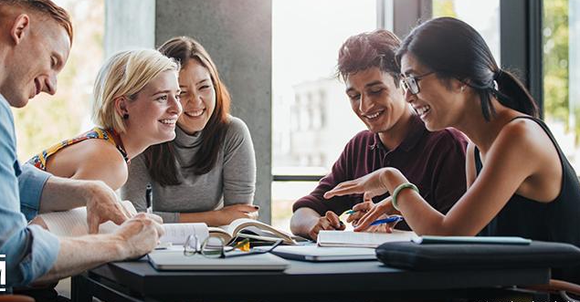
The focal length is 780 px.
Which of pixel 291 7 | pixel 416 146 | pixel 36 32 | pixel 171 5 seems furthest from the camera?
pixel 291 7

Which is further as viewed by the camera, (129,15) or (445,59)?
(129,15)

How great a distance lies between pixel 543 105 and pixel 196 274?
139 inches

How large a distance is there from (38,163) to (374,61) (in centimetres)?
122

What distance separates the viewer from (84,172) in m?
2.48

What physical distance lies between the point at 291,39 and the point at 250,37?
2.11ft

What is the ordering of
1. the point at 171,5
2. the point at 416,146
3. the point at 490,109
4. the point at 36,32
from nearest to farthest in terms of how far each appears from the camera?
the point at 36,32, the point at 490,109, the point at 416,146, the point at 171,5

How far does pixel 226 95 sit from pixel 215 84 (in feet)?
0.30

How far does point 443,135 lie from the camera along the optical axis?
2.79m

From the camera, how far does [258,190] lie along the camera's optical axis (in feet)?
13.8

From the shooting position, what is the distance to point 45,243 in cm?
154

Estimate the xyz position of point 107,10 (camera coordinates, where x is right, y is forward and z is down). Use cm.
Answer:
(-108, 459, -83)

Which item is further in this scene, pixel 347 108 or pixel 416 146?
pixel 347 108

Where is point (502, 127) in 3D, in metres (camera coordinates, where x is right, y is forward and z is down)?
(0.62, 2.27, -0.07)

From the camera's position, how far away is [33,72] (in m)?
1.93

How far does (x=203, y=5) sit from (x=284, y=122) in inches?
36.9

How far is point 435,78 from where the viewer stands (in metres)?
2.36

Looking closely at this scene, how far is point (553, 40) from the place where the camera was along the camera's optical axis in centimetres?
446

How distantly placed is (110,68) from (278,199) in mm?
1940

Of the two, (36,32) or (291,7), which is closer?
(36,32)

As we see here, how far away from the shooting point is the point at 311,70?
4.81 metres

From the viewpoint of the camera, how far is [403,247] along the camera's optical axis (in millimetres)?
1486

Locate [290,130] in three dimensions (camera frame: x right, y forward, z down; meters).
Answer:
(0.00, 4.72, -0.12)
